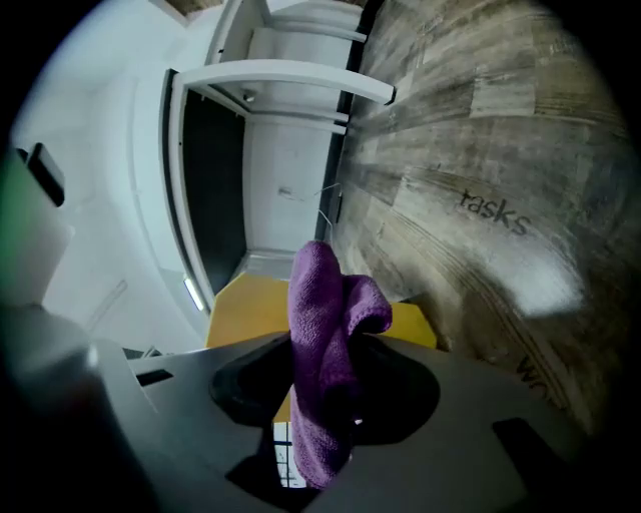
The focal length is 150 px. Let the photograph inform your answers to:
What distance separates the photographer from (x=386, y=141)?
1.211ft

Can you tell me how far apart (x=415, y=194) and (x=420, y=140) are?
119 millimetres

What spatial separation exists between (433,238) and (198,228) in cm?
86.4

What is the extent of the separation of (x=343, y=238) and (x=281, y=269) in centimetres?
74.6

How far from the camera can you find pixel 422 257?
237mm

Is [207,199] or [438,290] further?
[207,199]

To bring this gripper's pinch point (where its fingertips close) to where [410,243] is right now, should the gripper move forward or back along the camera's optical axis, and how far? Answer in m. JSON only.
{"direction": "forward", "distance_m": 0.165}

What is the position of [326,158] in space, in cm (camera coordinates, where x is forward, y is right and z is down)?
(100.6, 0.5, -74.4)

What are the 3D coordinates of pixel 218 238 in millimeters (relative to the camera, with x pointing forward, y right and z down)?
(799, -642, -120)

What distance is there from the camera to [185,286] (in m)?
1.91

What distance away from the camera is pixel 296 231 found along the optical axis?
52.08 inches

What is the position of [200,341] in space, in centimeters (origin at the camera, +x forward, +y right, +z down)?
(232.5, -252.4, 167.0)

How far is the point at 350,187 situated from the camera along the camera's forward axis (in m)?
0.72

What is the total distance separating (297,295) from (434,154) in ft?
1.02

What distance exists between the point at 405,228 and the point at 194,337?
12.041ft

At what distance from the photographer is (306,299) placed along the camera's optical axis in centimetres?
9.2

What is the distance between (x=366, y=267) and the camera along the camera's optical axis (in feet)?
1.52

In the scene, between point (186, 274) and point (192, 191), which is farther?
point (186, 274)

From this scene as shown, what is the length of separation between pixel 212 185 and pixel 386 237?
0.85 m

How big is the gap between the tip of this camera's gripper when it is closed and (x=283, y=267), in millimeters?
1281

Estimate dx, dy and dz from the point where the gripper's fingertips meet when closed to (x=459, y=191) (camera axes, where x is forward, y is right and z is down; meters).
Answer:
(0.055, 0.196, -0.148)

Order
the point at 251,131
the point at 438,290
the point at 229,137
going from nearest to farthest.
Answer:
1. the point at 438,290
2. the point at 229,137
3. the point at 251,131

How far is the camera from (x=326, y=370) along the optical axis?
2.91 inches

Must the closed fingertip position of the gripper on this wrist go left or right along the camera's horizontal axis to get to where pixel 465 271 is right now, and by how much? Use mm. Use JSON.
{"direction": "right", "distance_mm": 187}

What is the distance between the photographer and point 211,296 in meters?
0.70

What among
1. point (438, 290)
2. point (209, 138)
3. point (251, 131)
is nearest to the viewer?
point (438, 290)

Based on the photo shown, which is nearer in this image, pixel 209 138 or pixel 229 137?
pixel 209 138
